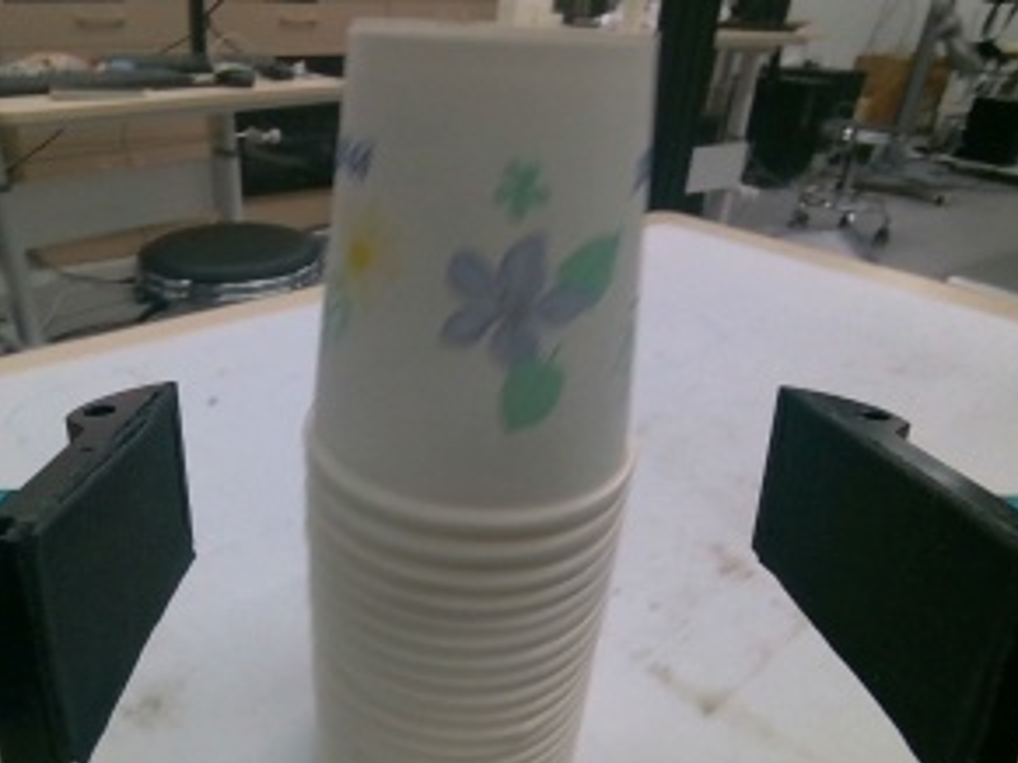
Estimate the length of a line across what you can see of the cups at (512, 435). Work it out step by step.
True span ≈ 6.3 cm
Opposite edges: (310, 422), (628, 443)
Span in the image = √((628 − 310)² + (443 − 422)²) = 319 px
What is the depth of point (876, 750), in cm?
22.1
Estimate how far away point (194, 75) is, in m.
1.570
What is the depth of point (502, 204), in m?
0.119
